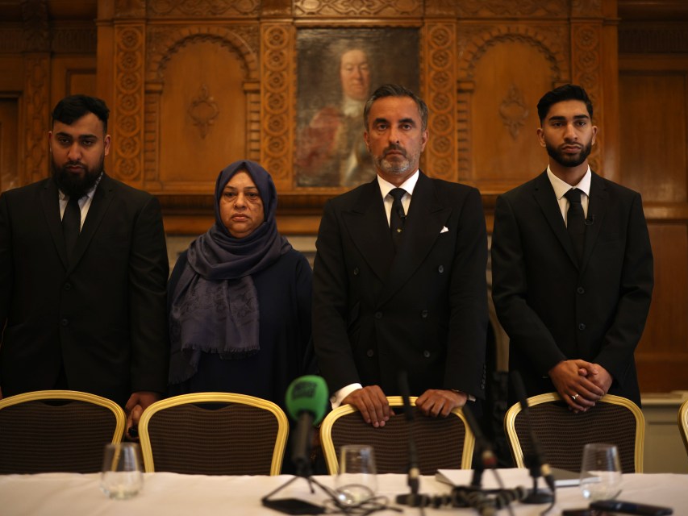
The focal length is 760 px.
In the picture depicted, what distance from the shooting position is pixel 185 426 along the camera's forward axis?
2.33 metres

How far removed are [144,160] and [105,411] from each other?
9.14 feet

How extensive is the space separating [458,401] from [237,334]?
88cm

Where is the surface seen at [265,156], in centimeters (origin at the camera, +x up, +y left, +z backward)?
(66, 51, -491)

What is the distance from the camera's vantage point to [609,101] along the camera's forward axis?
4955 millimetres

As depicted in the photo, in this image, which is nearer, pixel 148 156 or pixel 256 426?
pixel 256 426

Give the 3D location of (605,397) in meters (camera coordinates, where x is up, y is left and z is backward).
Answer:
(-0.45, -0.84, -2.46)

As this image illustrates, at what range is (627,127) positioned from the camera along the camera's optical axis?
5498 millimetres

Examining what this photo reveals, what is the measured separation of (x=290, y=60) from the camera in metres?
4.91

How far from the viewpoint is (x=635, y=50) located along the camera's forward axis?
5.49 metres

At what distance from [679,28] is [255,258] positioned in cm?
409

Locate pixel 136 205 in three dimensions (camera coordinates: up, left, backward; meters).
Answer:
(0.21, 0.84, -3.07)

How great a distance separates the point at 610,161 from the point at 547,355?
104 inches

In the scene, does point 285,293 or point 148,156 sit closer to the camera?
point 285,293

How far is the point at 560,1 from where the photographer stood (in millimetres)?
5014

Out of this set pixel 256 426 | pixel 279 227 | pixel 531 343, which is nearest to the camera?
pixel 256 426

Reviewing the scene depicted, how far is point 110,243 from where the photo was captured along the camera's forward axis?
2983mm

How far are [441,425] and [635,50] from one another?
4.15 m

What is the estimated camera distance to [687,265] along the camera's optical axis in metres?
5.42

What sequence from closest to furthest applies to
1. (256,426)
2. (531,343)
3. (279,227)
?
(256,426)
(531,343)
(279,227)

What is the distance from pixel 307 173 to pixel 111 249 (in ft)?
7.06

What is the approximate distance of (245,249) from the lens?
2.95 m

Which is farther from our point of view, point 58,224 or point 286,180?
point 286,180
